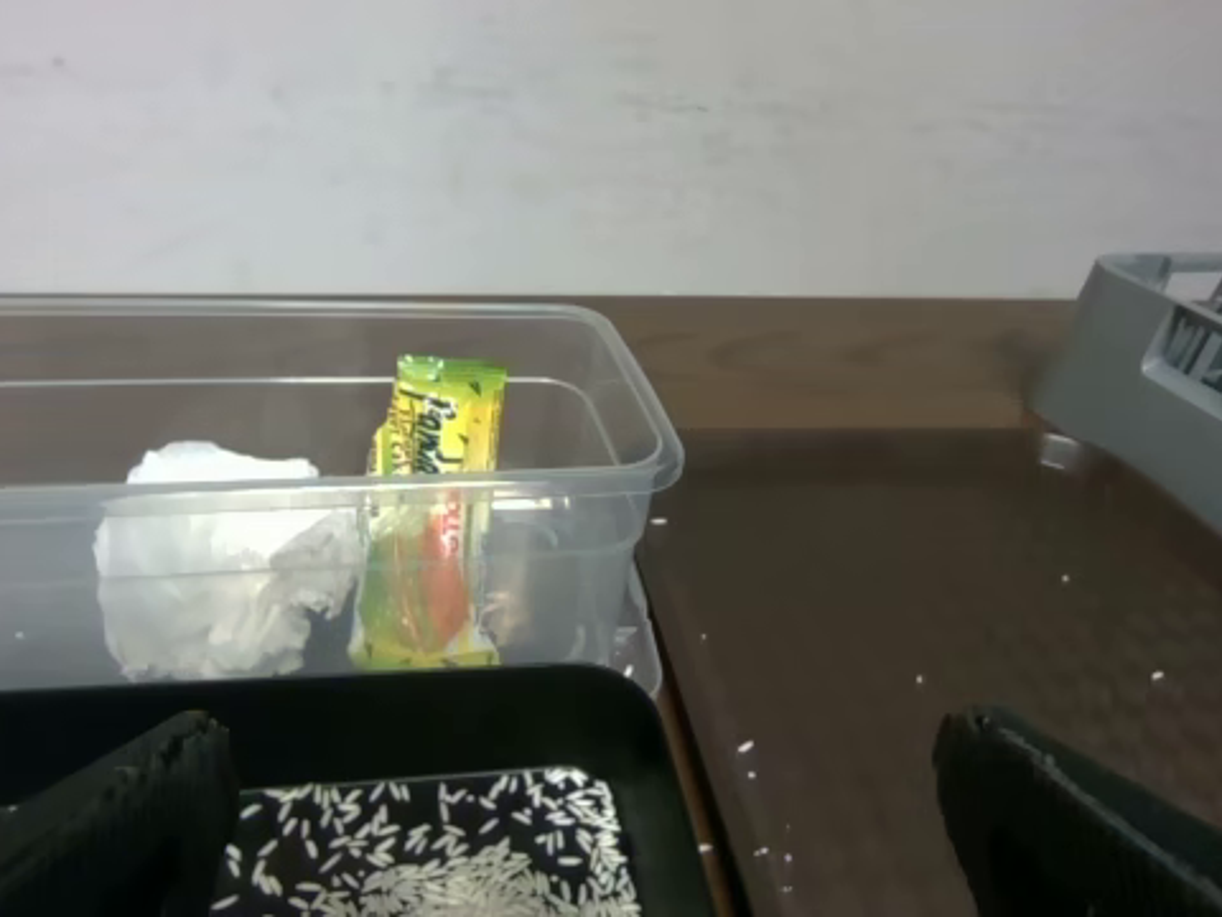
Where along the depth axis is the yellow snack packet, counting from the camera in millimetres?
260 millimeters
